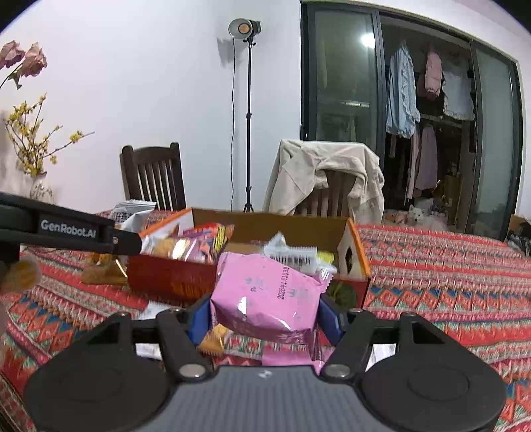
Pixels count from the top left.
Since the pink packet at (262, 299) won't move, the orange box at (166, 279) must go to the right in the image to meet it.
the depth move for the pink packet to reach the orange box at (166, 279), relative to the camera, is farther
